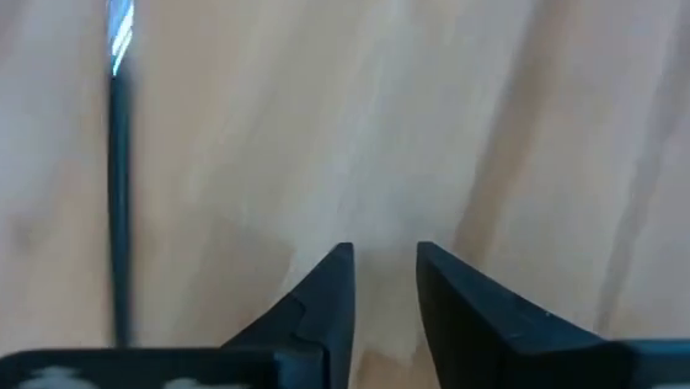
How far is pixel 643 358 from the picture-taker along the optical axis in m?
0.04

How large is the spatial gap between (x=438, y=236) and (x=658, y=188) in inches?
2.63

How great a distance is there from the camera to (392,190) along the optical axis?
0.12m

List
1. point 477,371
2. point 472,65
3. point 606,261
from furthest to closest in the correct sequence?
point 472,65
point 606,261
point 477,371

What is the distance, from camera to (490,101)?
0.422 ft

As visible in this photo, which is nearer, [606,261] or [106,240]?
[606,261]

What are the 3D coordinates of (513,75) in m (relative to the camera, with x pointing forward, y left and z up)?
(0.130, -0.055, 0.039)

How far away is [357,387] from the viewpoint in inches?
4.40

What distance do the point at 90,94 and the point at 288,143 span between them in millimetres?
79

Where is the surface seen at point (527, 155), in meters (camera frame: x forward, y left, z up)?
(0.123, -0.057, 0.012)

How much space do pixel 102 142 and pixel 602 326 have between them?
170mm

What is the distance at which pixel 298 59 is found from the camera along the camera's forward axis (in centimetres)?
14.1

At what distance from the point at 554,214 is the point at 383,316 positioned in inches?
2.33

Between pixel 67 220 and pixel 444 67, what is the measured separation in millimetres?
138

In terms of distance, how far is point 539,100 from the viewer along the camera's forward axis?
127mm

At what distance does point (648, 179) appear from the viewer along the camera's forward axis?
117 mm

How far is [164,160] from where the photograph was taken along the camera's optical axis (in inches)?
5.44

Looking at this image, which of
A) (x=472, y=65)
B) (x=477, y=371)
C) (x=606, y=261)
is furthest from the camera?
(x=472, y=65)

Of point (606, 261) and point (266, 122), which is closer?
point (606, 261)

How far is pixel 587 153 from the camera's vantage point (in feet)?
0.40

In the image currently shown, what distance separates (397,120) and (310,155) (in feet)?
0.10

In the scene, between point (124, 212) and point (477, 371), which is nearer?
point (477, 371)

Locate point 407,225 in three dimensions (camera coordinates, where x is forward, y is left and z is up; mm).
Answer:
(122, -19, -10)
